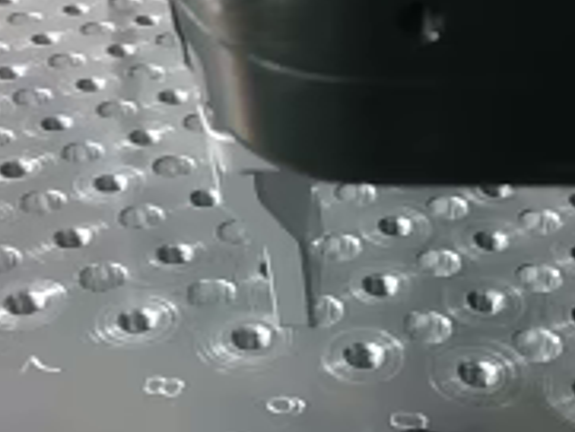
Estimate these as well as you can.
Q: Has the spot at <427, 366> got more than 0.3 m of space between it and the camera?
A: No.
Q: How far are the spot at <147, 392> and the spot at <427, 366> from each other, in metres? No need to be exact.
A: Roughly 0.05 m.
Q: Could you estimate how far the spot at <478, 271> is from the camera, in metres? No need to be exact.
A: Roughly 0.19 m.
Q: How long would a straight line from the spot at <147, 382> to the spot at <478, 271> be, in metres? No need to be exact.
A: Roughly 0.07 m.
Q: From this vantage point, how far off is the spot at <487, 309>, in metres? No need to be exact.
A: Roughly 0.18 m.
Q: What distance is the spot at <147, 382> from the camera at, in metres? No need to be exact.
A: Roughly 0.16 m.
